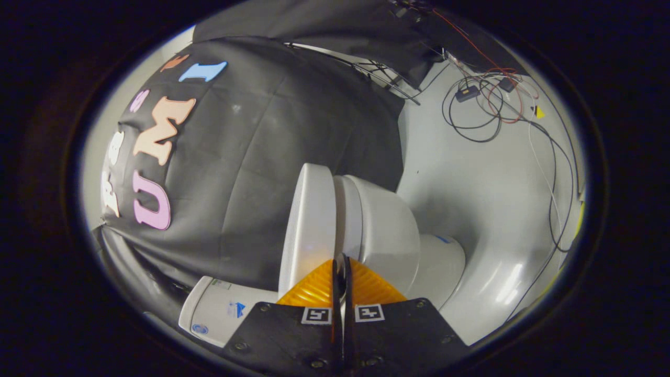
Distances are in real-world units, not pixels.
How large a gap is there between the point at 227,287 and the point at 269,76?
0.942 metres

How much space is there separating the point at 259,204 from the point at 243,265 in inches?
13.97

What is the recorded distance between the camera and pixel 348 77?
2.259 ft

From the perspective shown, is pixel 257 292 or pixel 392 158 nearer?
pixel 257 292

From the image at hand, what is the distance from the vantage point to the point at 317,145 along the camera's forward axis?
65.1 centimetres

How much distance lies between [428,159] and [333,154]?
1.317 ft

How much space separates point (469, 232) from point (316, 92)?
824mm

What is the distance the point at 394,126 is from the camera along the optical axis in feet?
2.594

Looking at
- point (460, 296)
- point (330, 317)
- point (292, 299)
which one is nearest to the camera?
point (330, 317)

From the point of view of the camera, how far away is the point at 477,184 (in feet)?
1.314

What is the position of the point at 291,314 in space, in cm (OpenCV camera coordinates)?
(-2.3, 6.5, 6.0)

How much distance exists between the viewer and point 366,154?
2.360ft

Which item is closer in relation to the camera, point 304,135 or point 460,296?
point 460,296

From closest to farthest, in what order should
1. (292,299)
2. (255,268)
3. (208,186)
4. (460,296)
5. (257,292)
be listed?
(292,299) → (460,296) → (257,292) → (208,186) → (255,268)

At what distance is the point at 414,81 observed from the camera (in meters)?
0.749

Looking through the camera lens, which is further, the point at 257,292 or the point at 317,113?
the point at 317,113

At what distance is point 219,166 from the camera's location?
56.3 centimetres

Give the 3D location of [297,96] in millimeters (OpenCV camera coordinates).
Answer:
(-174, -474, 587)

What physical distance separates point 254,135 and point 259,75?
353 mm

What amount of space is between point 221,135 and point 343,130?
521mm

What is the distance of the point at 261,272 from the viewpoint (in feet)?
2.220

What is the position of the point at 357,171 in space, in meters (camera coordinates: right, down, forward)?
(0.075, -0.116, 0.716)

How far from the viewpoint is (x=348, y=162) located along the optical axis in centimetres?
70.0
